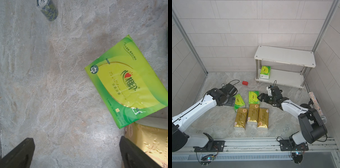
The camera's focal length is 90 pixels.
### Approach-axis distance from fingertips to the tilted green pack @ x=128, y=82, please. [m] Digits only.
0.084

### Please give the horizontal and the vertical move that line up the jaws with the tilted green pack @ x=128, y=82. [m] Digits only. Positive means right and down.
[0.086, -0.023]

